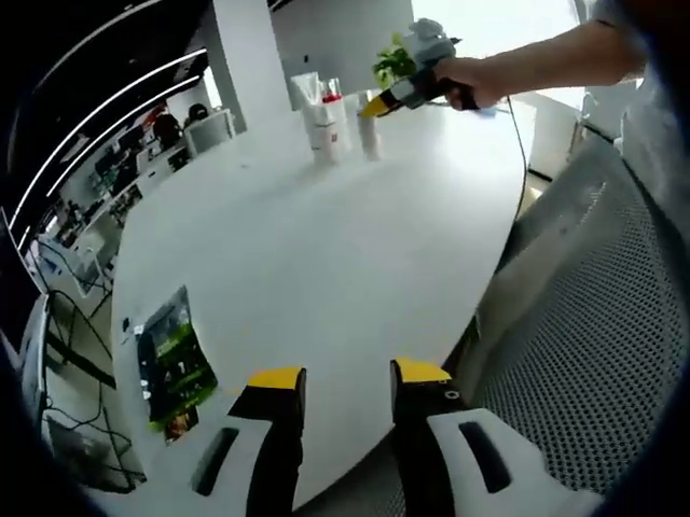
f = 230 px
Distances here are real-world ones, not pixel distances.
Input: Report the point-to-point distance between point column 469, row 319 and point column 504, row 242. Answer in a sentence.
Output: My estimate is 11.3 centimeters.
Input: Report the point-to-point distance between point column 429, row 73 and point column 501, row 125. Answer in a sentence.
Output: My estimate is 57.3 centimeters.
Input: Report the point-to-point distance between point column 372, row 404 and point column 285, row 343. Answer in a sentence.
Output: My estimate is 9.0 centimeters.
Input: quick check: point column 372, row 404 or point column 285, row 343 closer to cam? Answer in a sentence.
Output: Point column 372, row 404 is closer to the camera.
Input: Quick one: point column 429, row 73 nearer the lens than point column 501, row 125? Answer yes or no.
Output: Yes.
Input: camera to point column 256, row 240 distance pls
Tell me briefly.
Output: Looks like 28.5 centimeters.
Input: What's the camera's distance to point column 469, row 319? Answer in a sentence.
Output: It's about 17.0 centimeters away.
